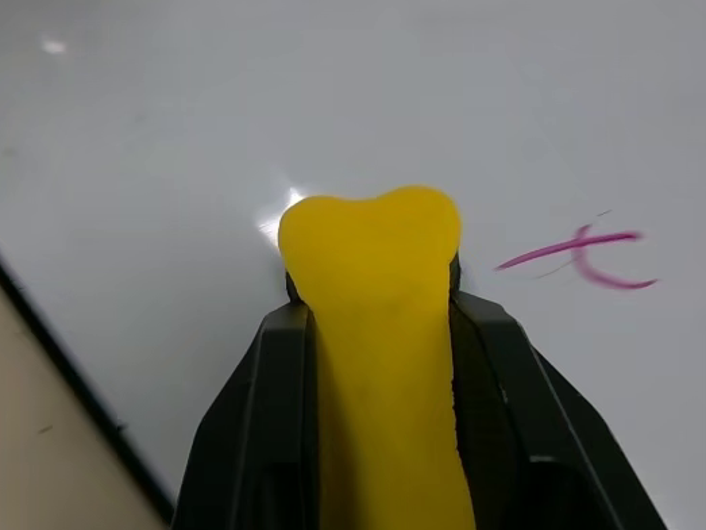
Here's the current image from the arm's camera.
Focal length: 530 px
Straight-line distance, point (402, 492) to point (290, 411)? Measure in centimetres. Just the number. 2.8
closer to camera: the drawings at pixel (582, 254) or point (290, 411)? point (290, 411)
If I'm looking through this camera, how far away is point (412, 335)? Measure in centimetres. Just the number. 8.9
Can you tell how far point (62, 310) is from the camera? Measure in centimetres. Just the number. 12.7
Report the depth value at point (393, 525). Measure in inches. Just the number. 3.2
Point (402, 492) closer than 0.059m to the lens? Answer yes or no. no
